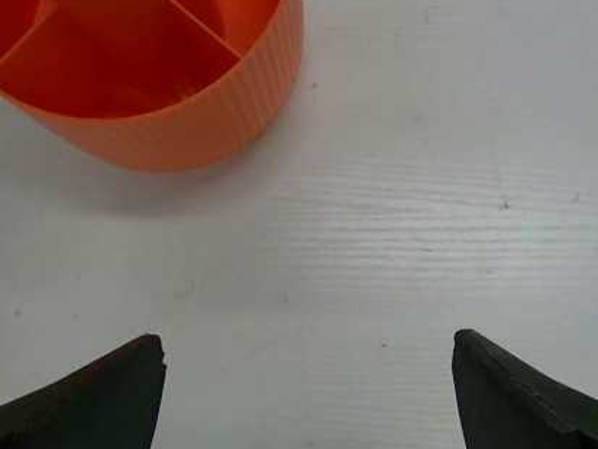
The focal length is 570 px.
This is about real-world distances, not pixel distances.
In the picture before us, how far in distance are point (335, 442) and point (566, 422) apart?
8.76 inches

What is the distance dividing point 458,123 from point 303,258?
4.44 inches

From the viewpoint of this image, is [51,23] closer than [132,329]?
Yes

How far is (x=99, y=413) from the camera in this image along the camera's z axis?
10.7 cm

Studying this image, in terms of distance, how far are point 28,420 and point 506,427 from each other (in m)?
0.081

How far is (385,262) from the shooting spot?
0.303m

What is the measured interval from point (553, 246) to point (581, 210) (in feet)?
0.083

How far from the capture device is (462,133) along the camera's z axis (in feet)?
1.032

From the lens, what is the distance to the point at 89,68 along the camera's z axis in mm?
272

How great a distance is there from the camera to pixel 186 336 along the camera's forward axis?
30.3 cm

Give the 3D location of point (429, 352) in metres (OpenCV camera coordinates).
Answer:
(0.068, 0.067, 0.292)

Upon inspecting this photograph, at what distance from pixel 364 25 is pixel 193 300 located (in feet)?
0.594

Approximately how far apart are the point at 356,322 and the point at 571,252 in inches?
4.73

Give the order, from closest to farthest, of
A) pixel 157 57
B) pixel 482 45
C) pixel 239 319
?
1. pixel 157 57
2. pixel 239 319
3. pixel 482 45

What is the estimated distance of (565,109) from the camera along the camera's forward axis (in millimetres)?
313

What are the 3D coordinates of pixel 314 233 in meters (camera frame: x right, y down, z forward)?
(0.009, 0.006, 0.309)

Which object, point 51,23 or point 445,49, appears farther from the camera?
point 445,49

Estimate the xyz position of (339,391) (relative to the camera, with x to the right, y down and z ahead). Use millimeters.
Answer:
(21, 87, 291)

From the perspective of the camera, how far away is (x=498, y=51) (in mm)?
323

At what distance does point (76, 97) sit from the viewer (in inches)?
10.87

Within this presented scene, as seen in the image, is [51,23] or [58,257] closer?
[51,23]

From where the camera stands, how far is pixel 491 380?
0.359 ft

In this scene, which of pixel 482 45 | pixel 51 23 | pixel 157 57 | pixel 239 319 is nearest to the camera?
pixel 51 23
